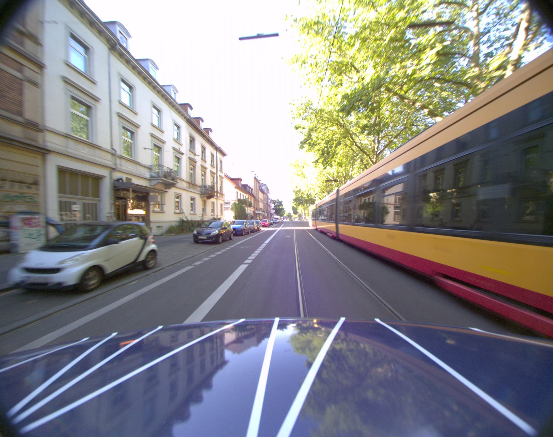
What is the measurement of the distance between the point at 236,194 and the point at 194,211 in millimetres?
17594

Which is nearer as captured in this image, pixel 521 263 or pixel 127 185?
pixel 521 263

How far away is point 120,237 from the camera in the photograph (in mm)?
5719

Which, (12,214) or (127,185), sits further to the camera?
(127,185)

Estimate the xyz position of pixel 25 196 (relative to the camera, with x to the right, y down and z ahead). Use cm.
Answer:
(-1007, -97, 777)

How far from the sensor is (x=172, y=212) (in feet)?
58.4

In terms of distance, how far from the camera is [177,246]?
10.9 m

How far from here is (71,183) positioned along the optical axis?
9.68m

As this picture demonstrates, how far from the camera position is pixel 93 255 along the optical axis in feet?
14.7

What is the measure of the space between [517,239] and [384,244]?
10.5 ft

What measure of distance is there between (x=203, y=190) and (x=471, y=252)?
25.8m

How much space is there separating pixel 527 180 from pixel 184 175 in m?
22.0

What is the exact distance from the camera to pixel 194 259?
28.1 ft

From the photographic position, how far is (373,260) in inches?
254

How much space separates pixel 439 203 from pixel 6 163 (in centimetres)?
1361

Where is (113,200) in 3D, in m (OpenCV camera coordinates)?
(-9.97, -1.22, 11.79)

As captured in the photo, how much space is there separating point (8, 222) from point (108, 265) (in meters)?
6.34

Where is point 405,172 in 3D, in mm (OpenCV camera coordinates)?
(3040, -1143, 4617)

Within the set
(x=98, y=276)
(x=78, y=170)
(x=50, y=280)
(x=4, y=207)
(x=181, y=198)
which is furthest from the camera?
(x=181, y=198)

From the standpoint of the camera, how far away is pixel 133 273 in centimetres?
560

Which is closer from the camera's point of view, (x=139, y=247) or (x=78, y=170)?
(x=139, y=247)

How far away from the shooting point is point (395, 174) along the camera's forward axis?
4.95 m

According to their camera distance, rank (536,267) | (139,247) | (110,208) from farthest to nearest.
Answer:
1. (110,208)
2. (139,247)
3. (536,267)
